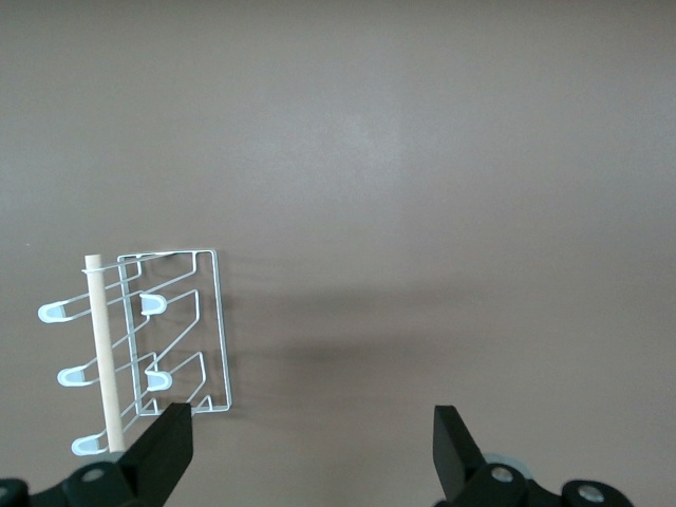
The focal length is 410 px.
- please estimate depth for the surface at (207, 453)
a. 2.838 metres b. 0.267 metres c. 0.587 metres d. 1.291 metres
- c. 0.587 metres
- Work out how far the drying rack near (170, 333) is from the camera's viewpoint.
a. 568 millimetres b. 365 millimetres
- a. 568 millimetres
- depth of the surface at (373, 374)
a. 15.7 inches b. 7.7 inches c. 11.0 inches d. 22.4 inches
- d. 22.4 inches
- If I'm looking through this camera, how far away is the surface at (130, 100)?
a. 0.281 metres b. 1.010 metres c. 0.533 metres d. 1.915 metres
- c. 0.533 metres
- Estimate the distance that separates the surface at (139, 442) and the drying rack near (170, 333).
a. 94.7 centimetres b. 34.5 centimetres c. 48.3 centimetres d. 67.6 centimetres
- c. 48.3 centimetres
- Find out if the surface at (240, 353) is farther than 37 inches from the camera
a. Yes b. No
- b. No
